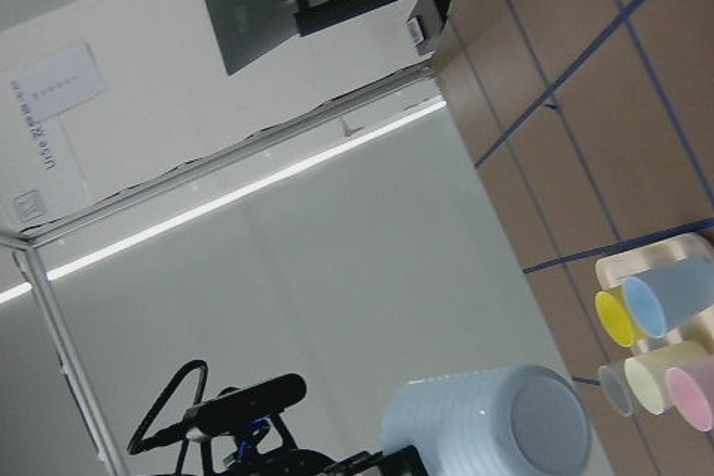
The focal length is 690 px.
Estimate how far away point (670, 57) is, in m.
0.685
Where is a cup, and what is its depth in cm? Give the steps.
Location: (667, 295)
Opposite edges: (660, 266), (689, 319)
Size in the image = √((689 - 660)² + (319 - 266)²) = 60 px
Actual size ≈ 6.5 cm
Distance = focal length × actual size / size in the image = 690 × 6.5 / 60 = 74.8 cm
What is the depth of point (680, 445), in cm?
105.2
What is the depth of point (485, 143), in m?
1.309
